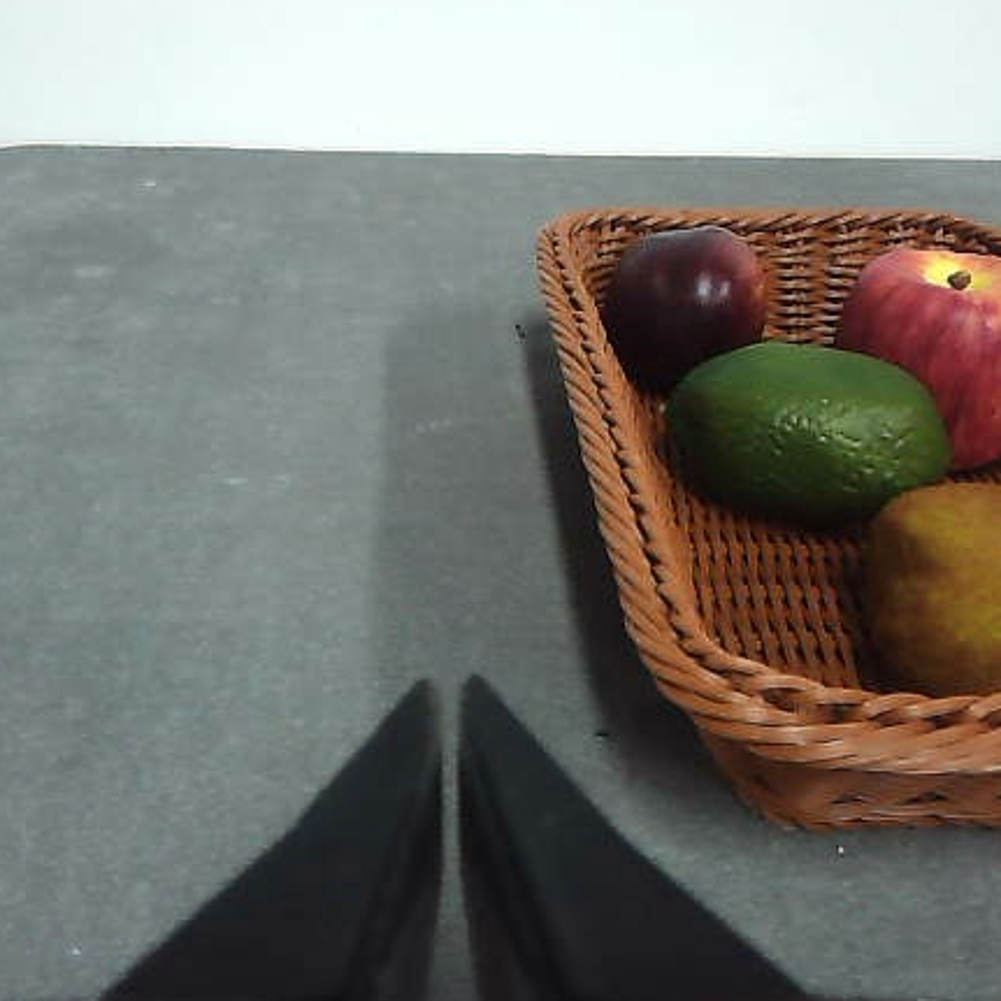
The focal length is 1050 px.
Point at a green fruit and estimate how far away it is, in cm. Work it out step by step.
Location: (807, 428)
Edge pixels: (798, 520), (817, 347)
Size in the image = √((817 - 798)² + (520 - 347)²) = 174 px
Physical size ≈ 5.5 cm
Depth = focal length × physical size / size in the image = 1050 × 5.5 / 174 = 33.2 cm
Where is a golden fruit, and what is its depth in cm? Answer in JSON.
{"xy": [988, 588], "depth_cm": 26.1}
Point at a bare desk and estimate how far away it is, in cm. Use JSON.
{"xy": [110, 549], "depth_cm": 33.5}
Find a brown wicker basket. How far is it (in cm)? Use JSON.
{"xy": [783, 711], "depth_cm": 21.6}
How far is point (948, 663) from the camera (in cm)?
25.9
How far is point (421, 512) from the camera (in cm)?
35.8
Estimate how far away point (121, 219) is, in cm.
58.4
